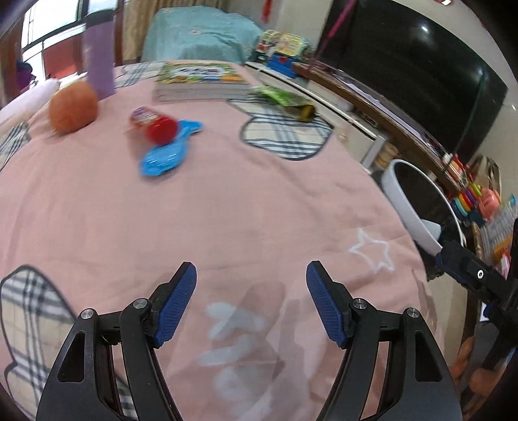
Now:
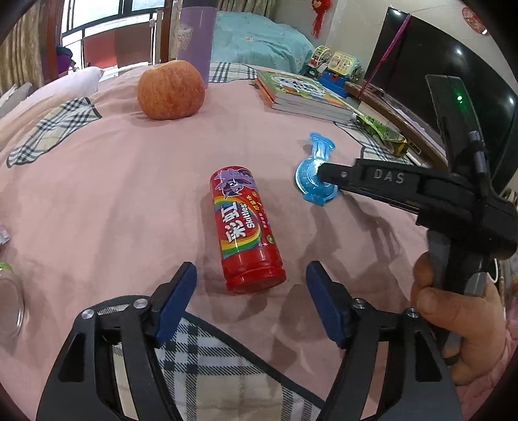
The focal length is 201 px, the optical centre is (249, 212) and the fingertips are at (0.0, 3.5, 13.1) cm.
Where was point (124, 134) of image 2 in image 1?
[38, 153]
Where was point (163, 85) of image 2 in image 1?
[60, 107]
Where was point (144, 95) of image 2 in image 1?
[51, 117]
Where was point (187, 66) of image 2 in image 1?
[79, 85]
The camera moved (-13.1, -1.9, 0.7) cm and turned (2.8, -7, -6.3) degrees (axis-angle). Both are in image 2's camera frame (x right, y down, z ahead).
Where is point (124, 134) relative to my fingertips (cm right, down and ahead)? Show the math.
Same point in image 1: (38, 153)
Lens distortion: too large to triangulate
Depth ≈ 18.9 cm
Right of the camera ≈ -14.7 cm
Down from the camera ≈ -9.2 cm
From the fingertips = (right, down, depth) - fingertips = (-14.7, -9.2, 18.9) - (0.0, 3.5, 13.1) = (-14.7, -12.7, 5.8) cm
Between the fingers? no
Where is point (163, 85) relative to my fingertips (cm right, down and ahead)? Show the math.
Same point in image 1: (60, 107)
Lens distortion: too large to triangulate
Depth ≈ 18.7 cm
Right of the camera ≈ -10.2 cm
Down from the camera ≈ -15.1 cm
From the fingertips = (right, down, depth) - fingertips = (-10.2, -15.1, 18.7) - (0.0, 3.5, 13.1) = (-10.2, -18.6, 5.6) cm
Between the fingers? no
